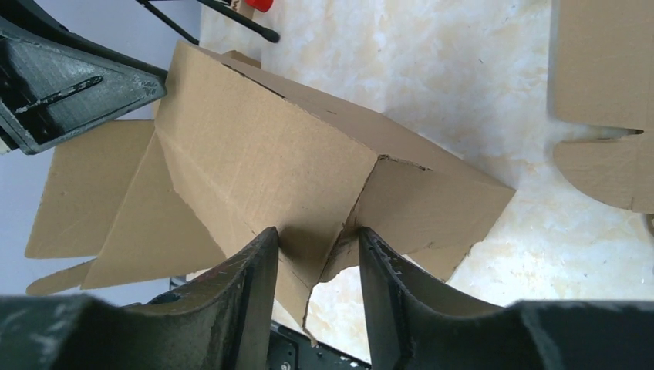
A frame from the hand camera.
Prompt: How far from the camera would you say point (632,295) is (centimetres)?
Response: The depth is 26.4 cm.

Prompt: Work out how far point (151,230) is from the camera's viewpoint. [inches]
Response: Around 12.3 in.

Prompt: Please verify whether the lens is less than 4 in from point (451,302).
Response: yes

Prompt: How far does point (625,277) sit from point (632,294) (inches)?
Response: approx 0.5 in

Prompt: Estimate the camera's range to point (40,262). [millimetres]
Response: It's about 568 mm away.

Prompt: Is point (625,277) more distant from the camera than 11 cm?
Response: yes

